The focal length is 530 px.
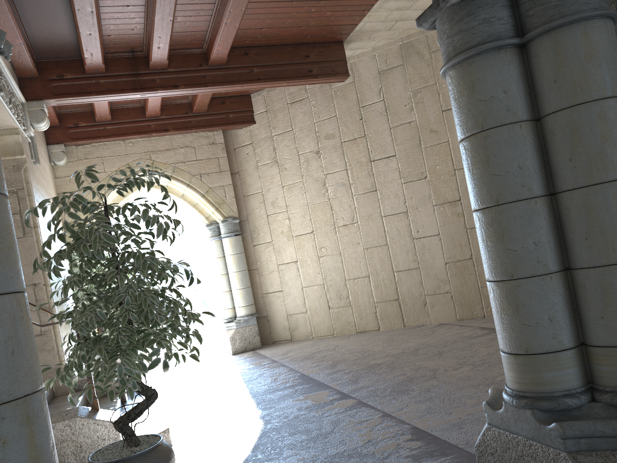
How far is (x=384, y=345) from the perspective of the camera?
554 centimetres

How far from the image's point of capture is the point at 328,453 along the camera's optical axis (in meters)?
2.78

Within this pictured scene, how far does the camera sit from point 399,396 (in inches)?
140

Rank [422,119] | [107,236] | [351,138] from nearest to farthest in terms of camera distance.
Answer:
[107,236] < [422,119] < [351,138]

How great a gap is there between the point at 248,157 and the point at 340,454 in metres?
5.14

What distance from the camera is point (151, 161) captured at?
22.3 ft

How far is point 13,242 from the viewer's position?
125 cm

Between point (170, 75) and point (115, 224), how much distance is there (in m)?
3.23

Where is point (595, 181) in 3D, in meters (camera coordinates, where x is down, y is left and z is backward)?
(-0.21, -0.81, -1.51)

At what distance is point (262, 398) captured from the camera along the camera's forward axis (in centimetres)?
426

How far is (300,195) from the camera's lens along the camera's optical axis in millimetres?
6899

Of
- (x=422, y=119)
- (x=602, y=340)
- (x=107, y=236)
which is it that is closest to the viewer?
(x=602, y=340)

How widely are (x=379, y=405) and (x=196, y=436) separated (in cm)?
123

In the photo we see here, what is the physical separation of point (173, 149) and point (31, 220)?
272 centimetres

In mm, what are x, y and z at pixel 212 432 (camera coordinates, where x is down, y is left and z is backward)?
(1178, 643, -3570)

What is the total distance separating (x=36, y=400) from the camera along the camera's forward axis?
1214mm

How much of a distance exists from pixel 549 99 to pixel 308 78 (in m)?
4.52

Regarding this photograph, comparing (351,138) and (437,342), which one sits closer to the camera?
(437,342)

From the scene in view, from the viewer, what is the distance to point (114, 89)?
5.15 m

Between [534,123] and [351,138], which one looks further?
[351,138]

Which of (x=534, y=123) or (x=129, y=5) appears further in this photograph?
(x=129, y=5)

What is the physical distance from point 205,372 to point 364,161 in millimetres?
3111

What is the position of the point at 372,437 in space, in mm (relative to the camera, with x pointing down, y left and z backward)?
(979, -343, -2878)
